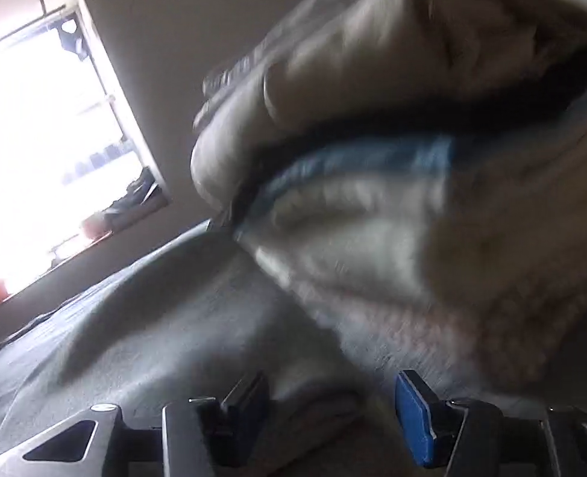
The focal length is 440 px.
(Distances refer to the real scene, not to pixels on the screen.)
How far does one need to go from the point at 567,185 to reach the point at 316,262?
13.3cm

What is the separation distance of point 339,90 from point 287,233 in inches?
4.34

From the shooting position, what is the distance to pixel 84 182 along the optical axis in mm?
2727

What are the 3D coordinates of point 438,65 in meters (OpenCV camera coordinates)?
(0.047, -0.059, 0.139)

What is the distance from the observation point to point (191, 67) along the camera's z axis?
2.227 m

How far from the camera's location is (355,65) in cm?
15.6

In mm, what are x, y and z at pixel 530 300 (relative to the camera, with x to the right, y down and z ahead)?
(107, 27, 183)

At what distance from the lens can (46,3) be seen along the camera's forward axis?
90.31 inches

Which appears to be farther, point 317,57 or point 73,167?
point 73,167

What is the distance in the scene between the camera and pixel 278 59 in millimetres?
184

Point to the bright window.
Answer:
[17, 132]

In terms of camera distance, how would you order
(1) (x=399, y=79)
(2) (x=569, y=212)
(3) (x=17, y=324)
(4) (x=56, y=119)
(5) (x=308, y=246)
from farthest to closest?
(4) (x=56, y=119) → (3) (x=17, y=324) → (5) (x=308, y=246) → (2) (x=569, y=212) → (1) (x=399, y=79)

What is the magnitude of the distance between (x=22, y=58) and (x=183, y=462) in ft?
10.391

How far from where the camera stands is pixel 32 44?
7.888 ft

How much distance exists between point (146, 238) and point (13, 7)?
1783 millimetres

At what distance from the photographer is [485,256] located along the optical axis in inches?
6.56

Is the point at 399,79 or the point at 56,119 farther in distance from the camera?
the point at 56,119

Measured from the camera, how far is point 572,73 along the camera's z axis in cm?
17.0
